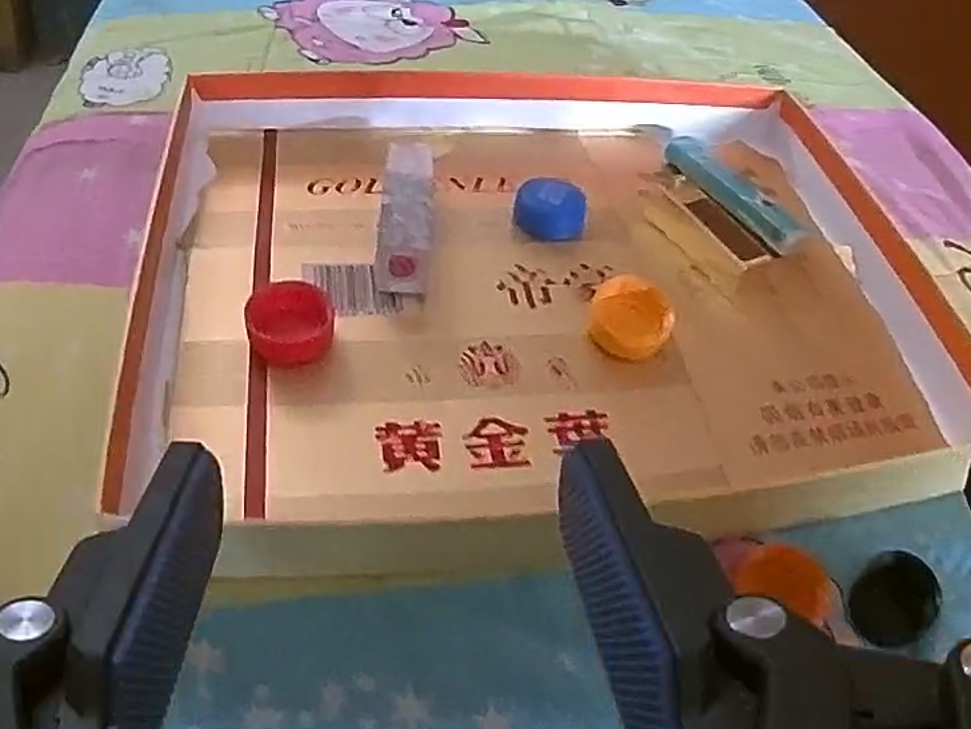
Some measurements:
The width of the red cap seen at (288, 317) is 0.03m.
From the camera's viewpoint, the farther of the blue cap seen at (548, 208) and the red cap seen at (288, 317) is the blue cap.
